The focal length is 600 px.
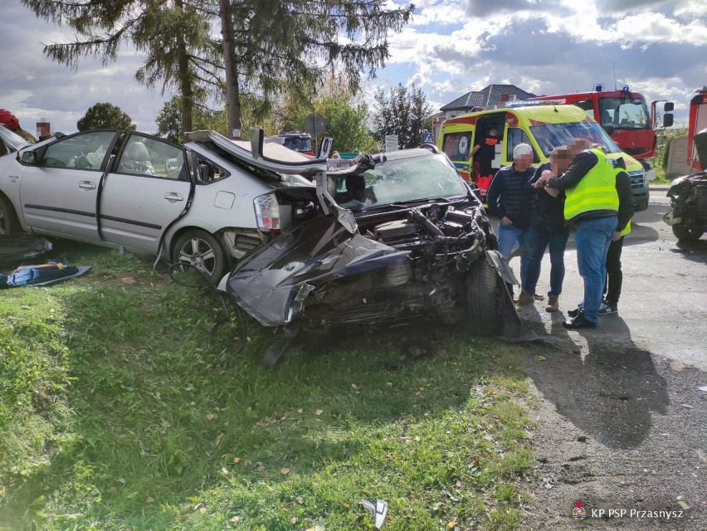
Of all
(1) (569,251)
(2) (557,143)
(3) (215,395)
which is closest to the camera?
(3) (215,395)

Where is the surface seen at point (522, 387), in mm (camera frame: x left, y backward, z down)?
(-1292, -4574, 936)

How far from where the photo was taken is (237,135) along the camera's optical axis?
489 inches

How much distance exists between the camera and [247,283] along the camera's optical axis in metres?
4.87

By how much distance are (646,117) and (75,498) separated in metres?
15.4

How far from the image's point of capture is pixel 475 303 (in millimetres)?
5336

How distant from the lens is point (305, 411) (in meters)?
4.30

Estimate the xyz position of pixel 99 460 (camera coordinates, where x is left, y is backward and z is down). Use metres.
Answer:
(1.48, -3.50, 1.14)

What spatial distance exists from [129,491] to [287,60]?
11.5 m

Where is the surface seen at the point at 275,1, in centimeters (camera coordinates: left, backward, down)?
(154, -1190, -526)

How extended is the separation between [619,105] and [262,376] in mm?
13214

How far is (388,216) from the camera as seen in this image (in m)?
5.62

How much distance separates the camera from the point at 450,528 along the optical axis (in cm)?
303

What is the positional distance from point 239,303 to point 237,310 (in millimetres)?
387

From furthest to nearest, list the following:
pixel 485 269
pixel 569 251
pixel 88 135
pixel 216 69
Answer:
pixel 216 69
pixel 569 251
pixel 88 135
pixel 485 269

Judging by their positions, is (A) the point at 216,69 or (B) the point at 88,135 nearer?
(B) the point at 88,135

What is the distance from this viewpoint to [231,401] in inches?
174

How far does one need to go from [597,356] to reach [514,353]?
2.36 ft

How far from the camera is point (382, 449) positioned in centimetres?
369

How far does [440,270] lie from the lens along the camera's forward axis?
507 centimetres

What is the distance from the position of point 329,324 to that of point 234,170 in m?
1.95

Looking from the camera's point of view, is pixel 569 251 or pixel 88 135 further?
pixel 569 251

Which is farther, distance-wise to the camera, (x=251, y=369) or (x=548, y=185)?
(x=548, y=185)
